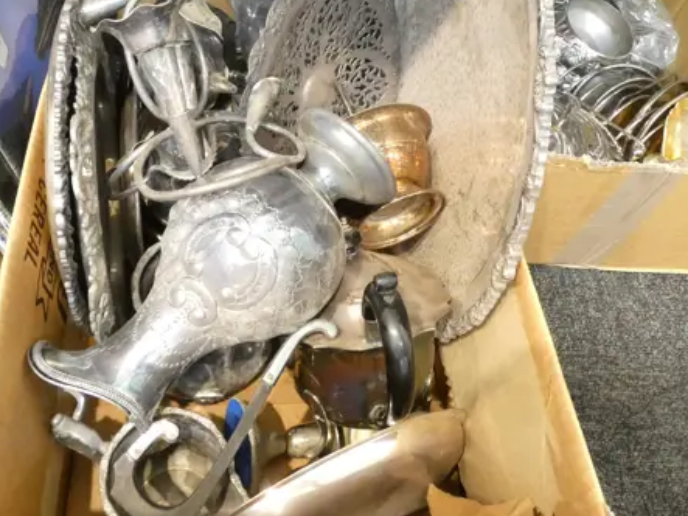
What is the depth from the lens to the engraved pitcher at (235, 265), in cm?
58.3
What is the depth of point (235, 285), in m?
0.519
